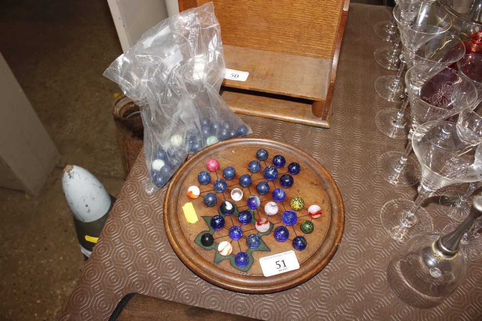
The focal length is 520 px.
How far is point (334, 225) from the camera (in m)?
0.661
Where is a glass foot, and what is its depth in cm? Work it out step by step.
Pixel: (399, 224)
Edges: (380, 214), (433, 228)
Size in the image = √((433 − 380)² + (228 − 214)²) = 55 px
Actual size ≈ 7.4 cm
Depth = focal length × actual size / size in the image = 520 × 7.4 / 55 = 70.0 cm
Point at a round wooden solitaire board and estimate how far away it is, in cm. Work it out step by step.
Pixel: (226, 266)
Edges: (164, 214), (343, 219)
Size in the image = √((343 − 164)² + (219 − 214)²) = 179 px
Actual size ≈ 23.1 cm
Depth = focal length × actual size / size in the image = 520 × 23.1 / 179 = 67.1 cm
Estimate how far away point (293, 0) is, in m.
0.765
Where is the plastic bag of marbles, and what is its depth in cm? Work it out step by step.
Pixel: (177, 91)
Edges: (160, 187), (180, 13)
Size in the image = √((180 − 160)² + (187 − 13)²) = 175 px
Actual size ≈ 24.0 cm
Depth = focal length × actual size / size in the image = 520 × 24.0 / 175 = 71.3 cm
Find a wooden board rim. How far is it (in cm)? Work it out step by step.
Pixel: (241, 278)
Edges: (165, 224), (341, 235)
Size in the image = √((341 − 165)² + (235 − 224)²) = 176 px
Actual size ≈ 21.8 cm
Depth = focal length × actual size / size in the image = 520 × 21.8 / 176 = 64.4 cm
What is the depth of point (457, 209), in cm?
70.8
